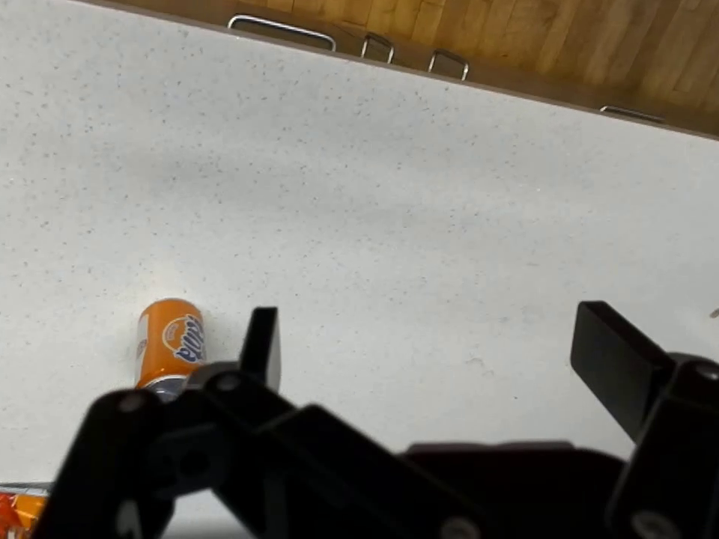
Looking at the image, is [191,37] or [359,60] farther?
[359,60]

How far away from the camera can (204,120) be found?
1.349 ft

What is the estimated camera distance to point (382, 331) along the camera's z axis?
0.576m

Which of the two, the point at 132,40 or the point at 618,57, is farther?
the point at 618,57

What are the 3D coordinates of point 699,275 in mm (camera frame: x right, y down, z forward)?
(400, 6, 675)

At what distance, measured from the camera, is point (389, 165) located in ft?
1.570

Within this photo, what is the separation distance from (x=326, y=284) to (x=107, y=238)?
0.657 ft

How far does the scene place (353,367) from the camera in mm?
590

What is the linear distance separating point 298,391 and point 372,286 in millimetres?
145

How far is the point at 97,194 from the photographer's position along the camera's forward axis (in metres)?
0.414

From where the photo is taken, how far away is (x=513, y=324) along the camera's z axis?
627 mm

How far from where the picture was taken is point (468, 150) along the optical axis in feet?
1.620

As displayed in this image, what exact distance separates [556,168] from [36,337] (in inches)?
19.62

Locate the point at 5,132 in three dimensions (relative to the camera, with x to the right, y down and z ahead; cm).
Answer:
(-25.2, -9.7, 37.3)

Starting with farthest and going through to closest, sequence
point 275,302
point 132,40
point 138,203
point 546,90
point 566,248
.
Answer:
1. point 546,90
2. point 566,248
3. point 275,302
4. point 138,203
5. point 132,40

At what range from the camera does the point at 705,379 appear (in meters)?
0.115

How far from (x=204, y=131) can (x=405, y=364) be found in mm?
335

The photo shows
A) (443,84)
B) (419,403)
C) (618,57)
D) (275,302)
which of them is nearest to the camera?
(443,84)

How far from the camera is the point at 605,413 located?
2.534ft

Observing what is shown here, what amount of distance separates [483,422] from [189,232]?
0.451 m

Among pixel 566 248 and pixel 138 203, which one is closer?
pixel 138 203

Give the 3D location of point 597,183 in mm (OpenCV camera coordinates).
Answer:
(234, -85, 557)

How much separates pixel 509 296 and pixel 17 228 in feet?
1.553
